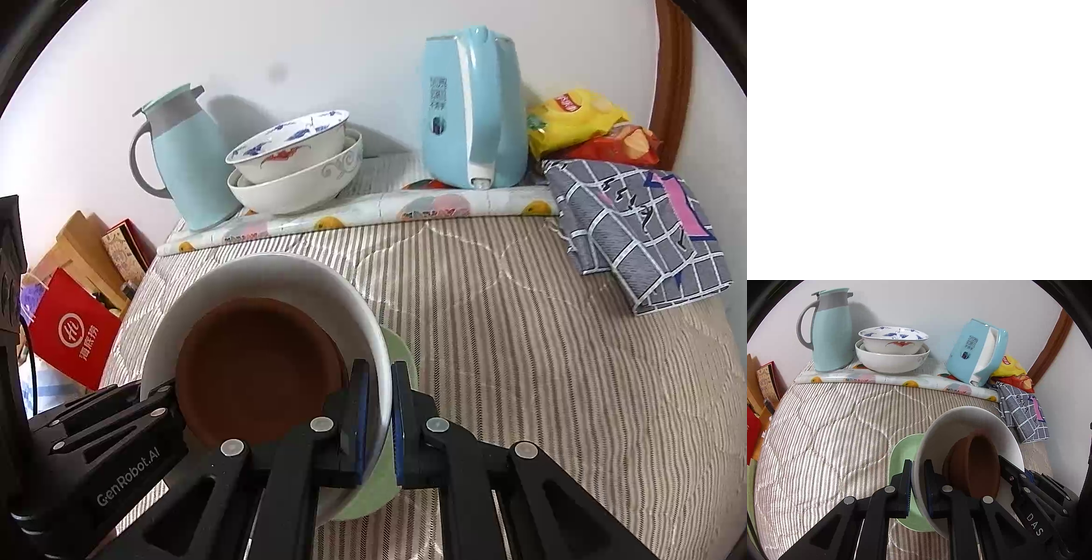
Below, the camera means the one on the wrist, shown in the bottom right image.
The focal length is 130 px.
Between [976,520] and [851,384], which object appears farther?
[851,384]

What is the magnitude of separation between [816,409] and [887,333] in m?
0.30

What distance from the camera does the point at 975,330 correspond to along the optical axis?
25.5 centimetres

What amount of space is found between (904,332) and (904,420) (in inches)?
11.42

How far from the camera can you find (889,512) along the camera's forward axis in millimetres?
64

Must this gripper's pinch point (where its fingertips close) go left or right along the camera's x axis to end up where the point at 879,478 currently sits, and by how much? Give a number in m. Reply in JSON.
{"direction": "left", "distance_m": 0.061}

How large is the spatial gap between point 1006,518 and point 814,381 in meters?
0.41

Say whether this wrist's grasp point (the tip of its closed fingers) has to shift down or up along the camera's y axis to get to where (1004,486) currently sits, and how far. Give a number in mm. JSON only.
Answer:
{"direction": "down", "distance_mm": 30}

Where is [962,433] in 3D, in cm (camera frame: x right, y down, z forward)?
(4.6, 0.4, 13.0)

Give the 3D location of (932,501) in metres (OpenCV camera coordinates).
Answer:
(0.009, 0.043, 0.071)

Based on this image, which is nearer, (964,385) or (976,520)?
(976,520)

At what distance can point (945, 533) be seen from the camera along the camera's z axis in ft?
0.23

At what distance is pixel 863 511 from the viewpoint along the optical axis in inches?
2.46

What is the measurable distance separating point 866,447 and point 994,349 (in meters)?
0.35

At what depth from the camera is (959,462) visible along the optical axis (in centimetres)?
9.1

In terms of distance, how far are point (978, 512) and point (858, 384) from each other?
1.079 feet

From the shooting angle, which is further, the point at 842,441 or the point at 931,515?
the point at 842,441

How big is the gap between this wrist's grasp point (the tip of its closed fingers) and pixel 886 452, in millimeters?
103

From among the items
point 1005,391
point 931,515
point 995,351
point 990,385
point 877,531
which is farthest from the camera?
point 990,385

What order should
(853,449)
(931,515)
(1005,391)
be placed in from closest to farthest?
(931,515) → (853,449) → (1005,391)

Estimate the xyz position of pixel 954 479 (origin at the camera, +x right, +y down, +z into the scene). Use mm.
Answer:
(28, 38, 93)

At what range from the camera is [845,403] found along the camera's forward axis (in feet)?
0.82

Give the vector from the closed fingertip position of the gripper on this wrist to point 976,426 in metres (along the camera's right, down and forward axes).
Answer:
(0.063, -0.038, 0.001)

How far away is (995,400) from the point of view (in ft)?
1.17

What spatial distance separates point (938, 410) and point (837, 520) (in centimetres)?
27.6

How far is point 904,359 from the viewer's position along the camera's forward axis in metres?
0.25

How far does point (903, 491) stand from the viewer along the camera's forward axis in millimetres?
77
